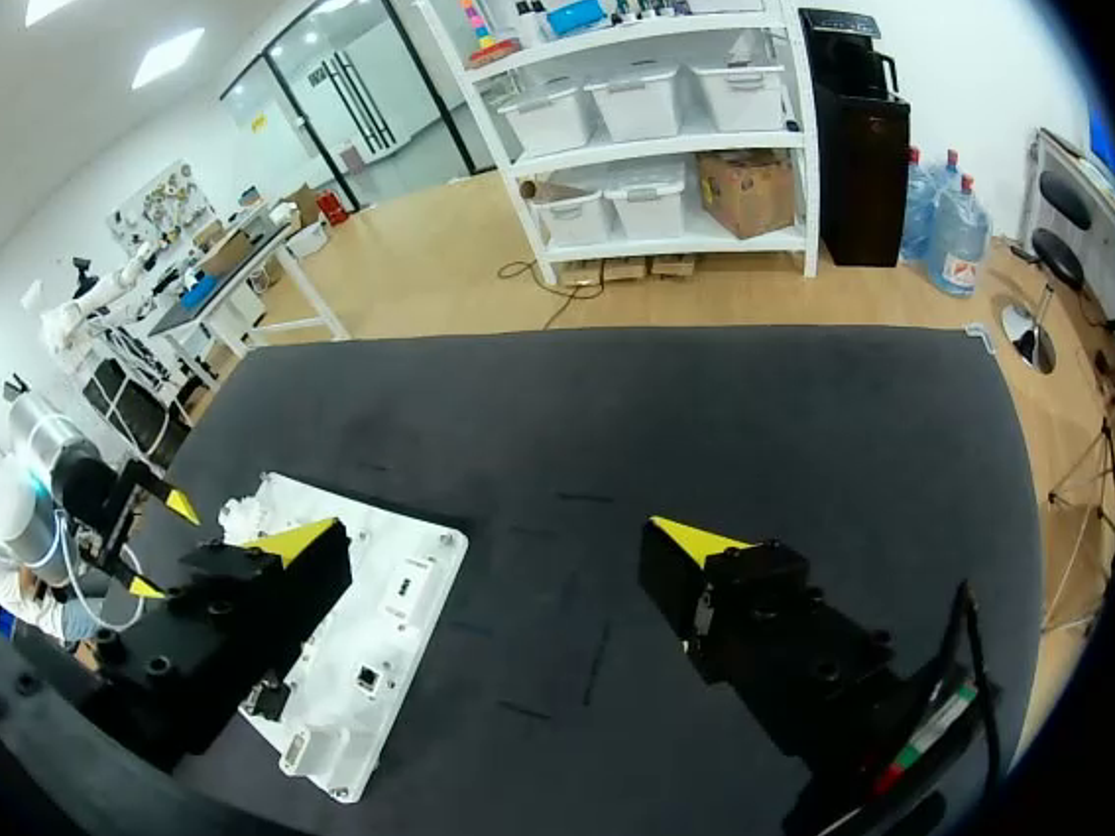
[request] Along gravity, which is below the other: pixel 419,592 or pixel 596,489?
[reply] Pixel 596,489
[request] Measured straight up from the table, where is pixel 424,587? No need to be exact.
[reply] 24 mm
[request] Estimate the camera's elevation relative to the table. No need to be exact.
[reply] 268 mm
